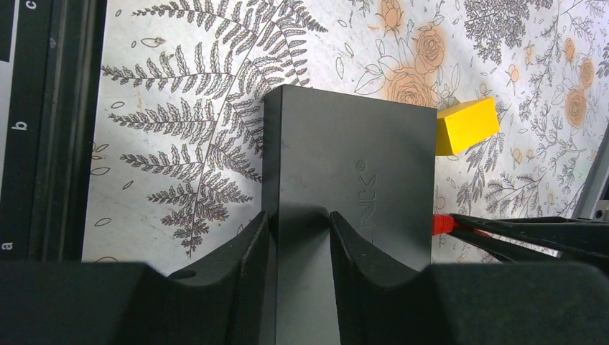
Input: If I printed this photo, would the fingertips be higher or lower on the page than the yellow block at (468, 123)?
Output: Lower.
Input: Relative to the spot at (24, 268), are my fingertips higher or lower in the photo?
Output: Higher.
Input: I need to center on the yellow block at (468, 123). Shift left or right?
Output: Right.
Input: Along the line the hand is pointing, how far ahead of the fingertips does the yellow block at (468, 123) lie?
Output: 7.0 centimeters.
